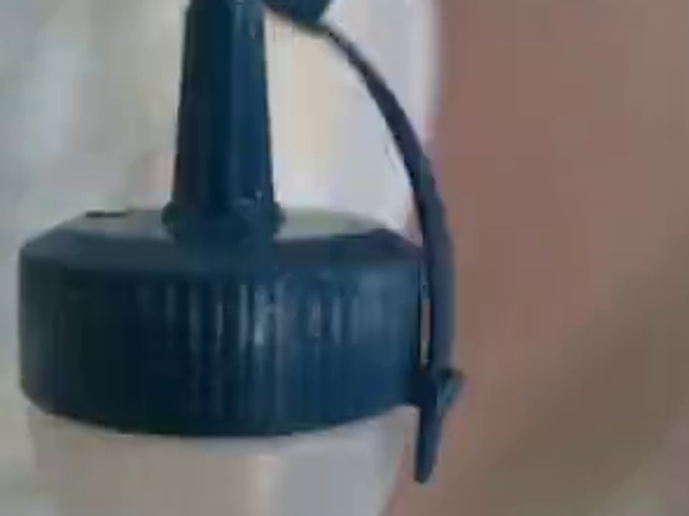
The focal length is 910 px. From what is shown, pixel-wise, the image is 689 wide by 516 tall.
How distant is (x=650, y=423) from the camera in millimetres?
334

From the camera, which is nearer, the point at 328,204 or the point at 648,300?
the point at 328,204

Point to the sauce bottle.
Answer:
[211,498]

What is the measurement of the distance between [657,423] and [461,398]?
111 millimetres

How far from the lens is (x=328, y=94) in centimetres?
17.5

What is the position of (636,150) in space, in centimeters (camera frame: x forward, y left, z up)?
(25.2, -8.0, 2.9)

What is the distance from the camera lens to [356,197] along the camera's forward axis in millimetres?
184

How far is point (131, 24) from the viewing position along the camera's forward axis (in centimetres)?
15.6

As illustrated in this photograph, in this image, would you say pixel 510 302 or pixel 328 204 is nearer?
pixel 328 204

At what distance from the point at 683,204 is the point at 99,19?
0.19 metres

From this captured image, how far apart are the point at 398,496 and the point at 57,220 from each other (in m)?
0.15

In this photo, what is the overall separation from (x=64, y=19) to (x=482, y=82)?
0.10m

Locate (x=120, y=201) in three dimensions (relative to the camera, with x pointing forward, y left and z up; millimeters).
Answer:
(171, 43, 11)

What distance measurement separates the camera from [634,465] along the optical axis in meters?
0.34

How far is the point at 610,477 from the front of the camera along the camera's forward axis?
0.34 m

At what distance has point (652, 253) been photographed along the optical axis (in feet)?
0.92

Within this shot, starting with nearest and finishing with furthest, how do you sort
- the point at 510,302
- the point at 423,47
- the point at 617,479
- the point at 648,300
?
the point at 423,47 < the point at 510,302 < the point at 648,300 < the point at 617,479

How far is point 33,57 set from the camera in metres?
0.15
